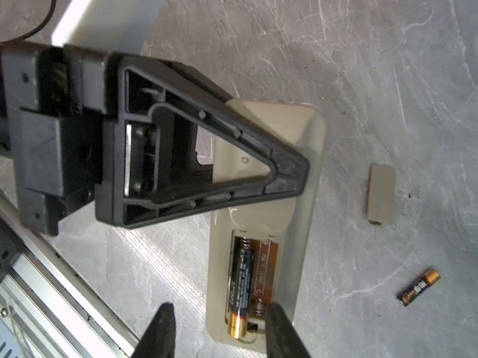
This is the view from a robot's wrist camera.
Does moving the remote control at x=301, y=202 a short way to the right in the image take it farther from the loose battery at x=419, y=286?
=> no
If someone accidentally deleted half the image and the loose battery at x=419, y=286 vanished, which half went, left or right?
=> right
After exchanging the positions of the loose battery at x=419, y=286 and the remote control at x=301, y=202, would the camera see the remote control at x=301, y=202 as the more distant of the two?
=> yes
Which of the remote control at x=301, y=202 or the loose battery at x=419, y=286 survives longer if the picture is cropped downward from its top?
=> the loose battery
